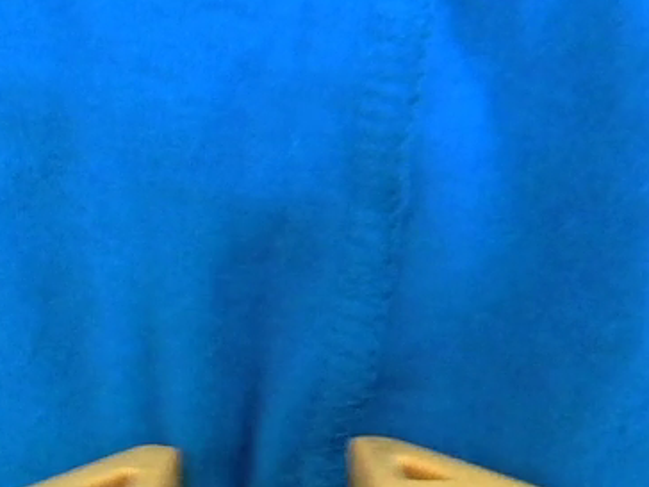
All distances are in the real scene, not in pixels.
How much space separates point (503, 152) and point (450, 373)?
2.8cm

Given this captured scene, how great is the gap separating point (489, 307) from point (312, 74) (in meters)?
0.036

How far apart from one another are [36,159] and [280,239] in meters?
0.033

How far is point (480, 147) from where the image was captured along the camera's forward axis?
0.086m

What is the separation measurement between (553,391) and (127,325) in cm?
5.3

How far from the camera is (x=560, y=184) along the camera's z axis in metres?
0.086

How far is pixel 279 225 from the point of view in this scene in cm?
8.5

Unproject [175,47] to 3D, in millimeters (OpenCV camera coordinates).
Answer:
(-18, -24, 84)

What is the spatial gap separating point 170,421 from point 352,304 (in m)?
0.027

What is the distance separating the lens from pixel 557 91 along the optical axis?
8.6 centimetres

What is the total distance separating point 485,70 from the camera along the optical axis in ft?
0.282

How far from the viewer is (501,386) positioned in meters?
0.088

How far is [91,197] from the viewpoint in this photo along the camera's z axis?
0.085 metres

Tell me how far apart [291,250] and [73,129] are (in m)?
0.031

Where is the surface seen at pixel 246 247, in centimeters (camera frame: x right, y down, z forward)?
(-1.0, 0.0, 8.6)

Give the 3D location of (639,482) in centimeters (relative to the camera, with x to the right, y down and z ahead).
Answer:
(3.7, 2.8, 8.8)

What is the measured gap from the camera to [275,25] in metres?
0.085

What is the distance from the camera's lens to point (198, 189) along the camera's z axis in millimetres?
84
